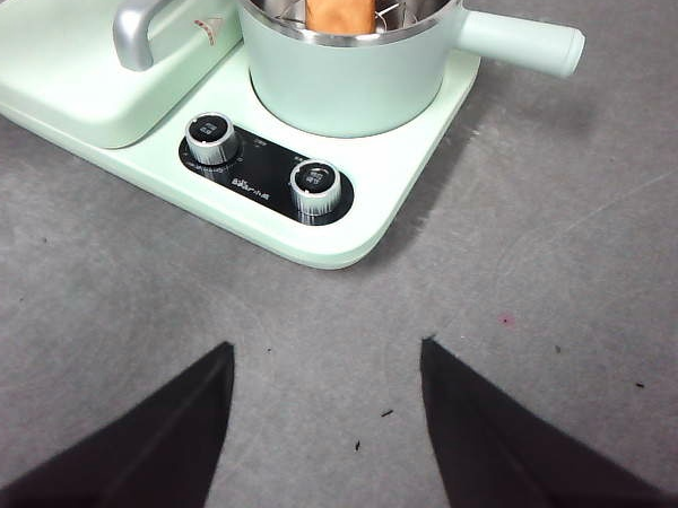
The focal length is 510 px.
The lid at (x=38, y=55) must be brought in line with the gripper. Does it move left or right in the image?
Right.
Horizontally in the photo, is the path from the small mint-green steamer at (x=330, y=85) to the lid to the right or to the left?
Left.
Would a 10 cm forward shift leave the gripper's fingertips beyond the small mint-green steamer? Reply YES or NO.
NO.
